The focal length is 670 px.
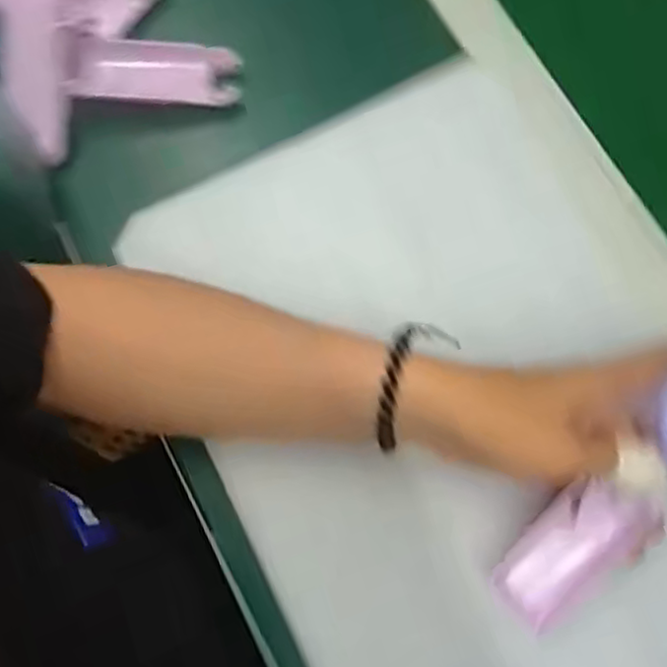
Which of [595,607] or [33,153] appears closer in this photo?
[595,607]

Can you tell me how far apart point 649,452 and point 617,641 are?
107 mm

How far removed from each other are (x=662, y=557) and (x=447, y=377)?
6.44 inches

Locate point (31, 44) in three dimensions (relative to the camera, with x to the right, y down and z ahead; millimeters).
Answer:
(-192, -184, 467)

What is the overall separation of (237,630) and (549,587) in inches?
7.25

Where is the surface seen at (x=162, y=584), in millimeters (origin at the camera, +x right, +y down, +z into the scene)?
(-100, 149, 403)

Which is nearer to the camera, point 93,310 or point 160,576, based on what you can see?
point 93,310

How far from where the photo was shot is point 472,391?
0.324m

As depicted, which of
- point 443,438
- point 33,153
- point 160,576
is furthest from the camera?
point 33,153

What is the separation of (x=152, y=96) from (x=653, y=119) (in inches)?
19.35

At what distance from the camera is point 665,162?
67.2 cm

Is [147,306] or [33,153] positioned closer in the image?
[147,306]

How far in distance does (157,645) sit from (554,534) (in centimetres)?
23.5

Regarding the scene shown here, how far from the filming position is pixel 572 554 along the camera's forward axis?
344mm

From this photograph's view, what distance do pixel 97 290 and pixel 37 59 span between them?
0.207 metres

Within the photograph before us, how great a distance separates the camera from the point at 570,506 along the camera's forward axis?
0.339 meters

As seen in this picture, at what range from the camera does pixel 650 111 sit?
2.195ft

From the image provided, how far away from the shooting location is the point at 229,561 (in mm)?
386

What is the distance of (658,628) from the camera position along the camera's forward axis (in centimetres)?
33.8

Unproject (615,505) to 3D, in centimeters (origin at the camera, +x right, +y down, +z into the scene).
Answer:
(15.2, 9.3, 34.3)

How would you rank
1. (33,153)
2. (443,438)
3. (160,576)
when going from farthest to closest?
(33,153)
(160,576)
(443,438)

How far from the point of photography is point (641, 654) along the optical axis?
335 mm

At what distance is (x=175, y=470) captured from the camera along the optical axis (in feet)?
1.273
